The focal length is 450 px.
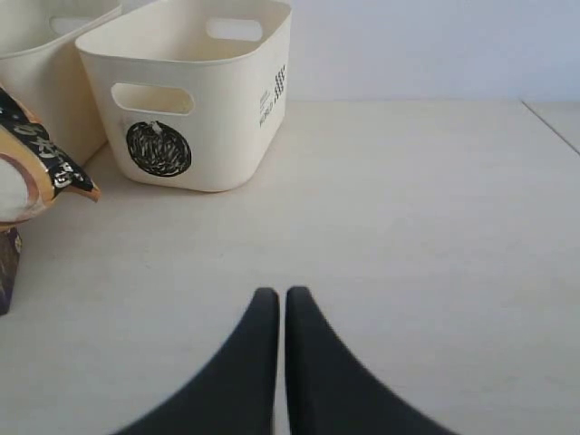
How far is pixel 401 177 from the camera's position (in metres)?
0.496

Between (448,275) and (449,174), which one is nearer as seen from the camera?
(448,275)

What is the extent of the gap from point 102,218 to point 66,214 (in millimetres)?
38

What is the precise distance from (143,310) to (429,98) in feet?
1.676

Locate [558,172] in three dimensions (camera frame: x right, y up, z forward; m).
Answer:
(0.302, 0.029, 0.504)

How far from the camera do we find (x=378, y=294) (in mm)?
356

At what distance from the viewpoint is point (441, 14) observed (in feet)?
1.948

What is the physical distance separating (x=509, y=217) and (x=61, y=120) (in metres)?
0.454

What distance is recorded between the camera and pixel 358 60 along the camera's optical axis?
2.073 feet

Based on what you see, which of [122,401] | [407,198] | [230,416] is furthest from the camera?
[407,198]

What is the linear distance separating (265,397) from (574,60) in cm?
72.6

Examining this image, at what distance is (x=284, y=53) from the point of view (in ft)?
1.682

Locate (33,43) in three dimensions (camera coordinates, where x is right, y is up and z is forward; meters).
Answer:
(-0.336, 0.205, 0.595)

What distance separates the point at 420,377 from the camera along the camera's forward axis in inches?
11.70

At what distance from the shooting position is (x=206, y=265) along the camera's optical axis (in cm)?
38.2

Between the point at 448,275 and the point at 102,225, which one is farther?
the point at 102,225

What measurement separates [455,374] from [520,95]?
0.507 m

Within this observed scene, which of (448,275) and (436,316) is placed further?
(448,275)

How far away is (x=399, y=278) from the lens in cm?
36.9

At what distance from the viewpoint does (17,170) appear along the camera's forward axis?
28.9cm

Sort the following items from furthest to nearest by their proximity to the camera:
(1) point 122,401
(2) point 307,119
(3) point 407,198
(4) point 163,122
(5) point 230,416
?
(2) point 307,119 → (3) point 407,198 → (4) point 163,122 → (1) point 122,401 → (5) point 230,416

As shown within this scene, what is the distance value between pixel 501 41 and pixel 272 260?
466 millimetres

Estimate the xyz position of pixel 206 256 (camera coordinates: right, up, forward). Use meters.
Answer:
(-0.072, -0.050, 0.392)
